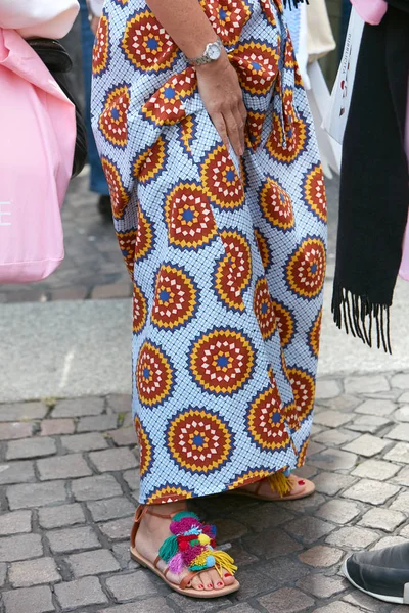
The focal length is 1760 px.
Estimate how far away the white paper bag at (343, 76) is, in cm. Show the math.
Endpoints: (358, 14), (331, 138)
Physical size: about 29.7 cm
Size in pixels = sqrt((358 - 331)^2 + (138 - 14)^2) = 127 px
Depth = focal length * physical size / size in pixels = 1760 * 29.7 / 127 = 411.6 cm
